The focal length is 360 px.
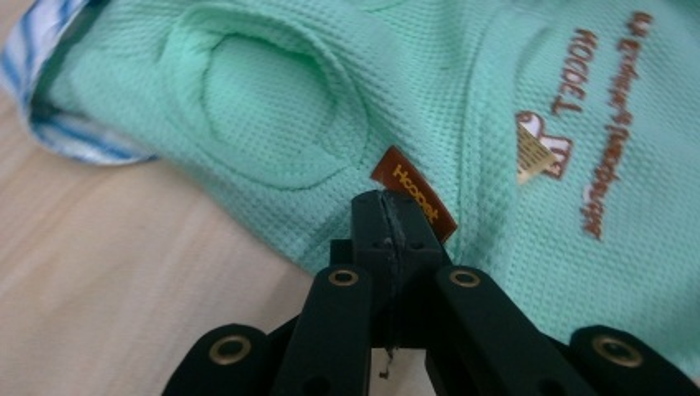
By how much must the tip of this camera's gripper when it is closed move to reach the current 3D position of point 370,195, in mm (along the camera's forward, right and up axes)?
(-19, -4, 8)

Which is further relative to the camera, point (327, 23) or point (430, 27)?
point (430, 27)

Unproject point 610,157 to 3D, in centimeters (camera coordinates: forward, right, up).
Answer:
(12.1, 8.8, 1.4)

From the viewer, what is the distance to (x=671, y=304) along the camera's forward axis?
102 millimetres

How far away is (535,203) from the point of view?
0.114m

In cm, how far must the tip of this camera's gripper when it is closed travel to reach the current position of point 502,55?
6.7

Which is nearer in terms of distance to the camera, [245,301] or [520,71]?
[245,301]

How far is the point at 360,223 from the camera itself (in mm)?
84

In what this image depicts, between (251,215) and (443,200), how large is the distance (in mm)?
57

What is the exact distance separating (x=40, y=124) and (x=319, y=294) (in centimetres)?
12.2

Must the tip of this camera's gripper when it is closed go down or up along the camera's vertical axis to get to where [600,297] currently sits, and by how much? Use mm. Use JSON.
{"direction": "down", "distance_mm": 19}

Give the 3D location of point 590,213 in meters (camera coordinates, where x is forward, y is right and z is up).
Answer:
(0.115, 0.078, -0.005)

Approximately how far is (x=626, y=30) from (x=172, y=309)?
0.628 feet

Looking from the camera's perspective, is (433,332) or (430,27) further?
(430,27)

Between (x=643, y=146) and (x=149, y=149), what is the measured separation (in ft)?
0.544

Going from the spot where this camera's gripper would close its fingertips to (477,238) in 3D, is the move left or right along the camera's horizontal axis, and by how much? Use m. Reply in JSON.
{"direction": "right", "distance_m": 0.024}

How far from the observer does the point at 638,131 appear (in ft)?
0.405

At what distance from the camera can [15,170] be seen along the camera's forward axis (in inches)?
4.67

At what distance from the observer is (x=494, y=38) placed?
0.115 metres

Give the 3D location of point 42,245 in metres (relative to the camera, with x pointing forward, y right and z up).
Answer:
(0.111, -0.097, -0.015)

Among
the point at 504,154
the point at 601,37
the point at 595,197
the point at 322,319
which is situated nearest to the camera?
the point at 322,319

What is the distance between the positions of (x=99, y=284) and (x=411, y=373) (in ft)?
0.311

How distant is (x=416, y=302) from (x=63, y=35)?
14.8 centimetres

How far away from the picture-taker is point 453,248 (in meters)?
0.094

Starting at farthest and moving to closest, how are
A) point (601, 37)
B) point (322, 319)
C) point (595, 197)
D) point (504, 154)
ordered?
1. point (601, 37)
2. point (595, 197)
3. point (504, 154)
4. point (322, 319)

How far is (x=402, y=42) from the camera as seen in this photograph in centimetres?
11.9

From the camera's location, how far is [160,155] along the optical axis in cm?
11.5
